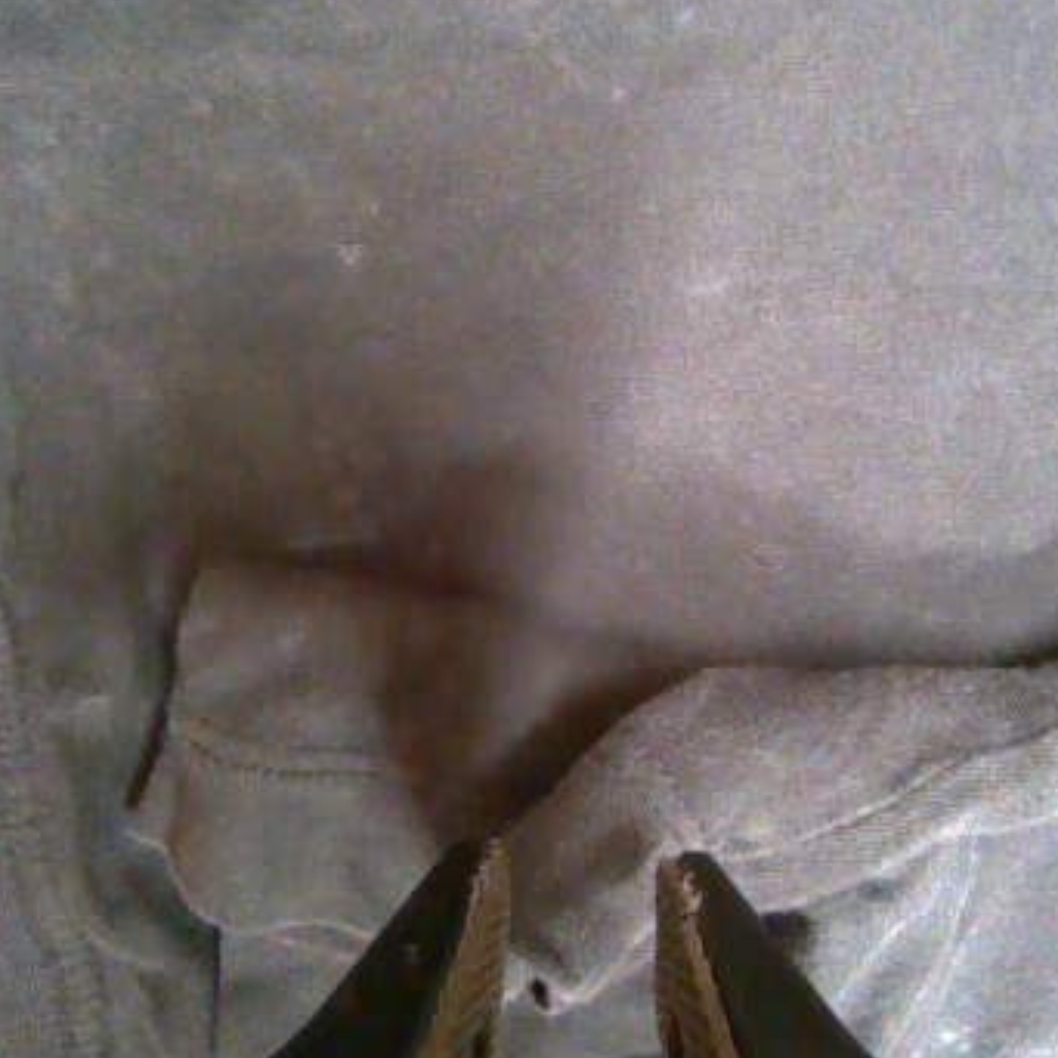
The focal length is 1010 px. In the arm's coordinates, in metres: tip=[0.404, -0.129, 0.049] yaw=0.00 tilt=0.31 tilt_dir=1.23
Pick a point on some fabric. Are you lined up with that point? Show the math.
Fabric: at (394, 363)
Going straight down, the gripper lands at: (542, 705)
Gap right in the image ≈ -0.021 m
Gap up in the image ≈ 0.049 m
Image right, in the arm's axes = (cos(yaw), sin(yaw)) = (cos(0.00), sin(0.00)) = (1.000, 0.000)
Image up, in the arm's axes = (-sin(yaw), cos(yaw)) = (0.000, 1.000)
Move = gap right × image right + gap up × image up = -0.021 × (1.000, 0.000) + 0.049 × (0.000, 1.000) = (-0.021, 0.049) m
New position = tip + move = (0.404, -0.129) + (-0.021, 0.049) = (0.383, -0.080) m
Length of the move = √((-0.021)² + 0.049²) = 0.053 m
Lined up (within 0.02 m)? 0.053 ≥ 0.02, so no
